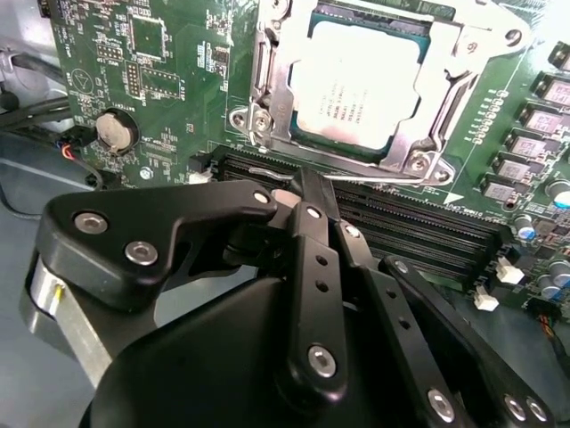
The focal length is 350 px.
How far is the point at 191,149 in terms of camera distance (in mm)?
184

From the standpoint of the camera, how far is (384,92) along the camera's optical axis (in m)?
0.134

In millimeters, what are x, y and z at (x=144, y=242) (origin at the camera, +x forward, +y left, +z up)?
(75, 30, -7)

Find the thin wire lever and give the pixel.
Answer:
[374,179]

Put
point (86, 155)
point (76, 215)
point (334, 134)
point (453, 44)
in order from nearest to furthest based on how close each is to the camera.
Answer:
point (76, 215)
point (453, 44)
point (334, 134)
point (86, 155)

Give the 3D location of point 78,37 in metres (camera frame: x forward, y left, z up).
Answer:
(0.164, 0.097, 0.082)

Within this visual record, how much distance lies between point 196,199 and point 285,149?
0.077 meters

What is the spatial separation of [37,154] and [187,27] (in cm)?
15.0

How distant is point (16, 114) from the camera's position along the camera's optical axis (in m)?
0.210

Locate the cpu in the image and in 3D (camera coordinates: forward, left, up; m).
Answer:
(356, 85), at (0.135, -0.028, 0.048)

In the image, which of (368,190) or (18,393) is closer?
(18,393)

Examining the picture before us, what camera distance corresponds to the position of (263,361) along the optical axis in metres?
0.067

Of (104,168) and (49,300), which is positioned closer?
(49,300)

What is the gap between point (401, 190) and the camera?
6.47 inches

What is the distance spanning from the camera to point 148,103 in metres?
0.175

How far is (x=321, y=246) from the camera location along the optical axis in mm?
100

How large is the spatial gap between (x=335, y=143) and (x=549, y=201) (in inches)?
3.71

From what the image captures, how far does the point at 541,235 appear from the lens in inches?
6.20

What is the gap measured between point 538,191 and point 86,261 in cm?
16.6
